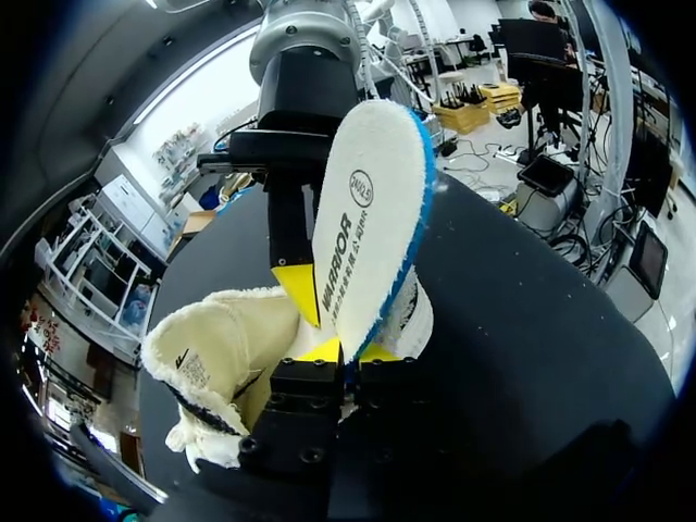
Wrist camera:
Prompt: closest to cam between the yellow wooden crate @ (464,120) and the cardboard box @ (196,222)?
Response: The cardboard box.

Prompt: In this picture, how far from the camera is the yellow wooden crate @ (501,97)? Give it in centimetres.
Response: 157.7 centimeters.

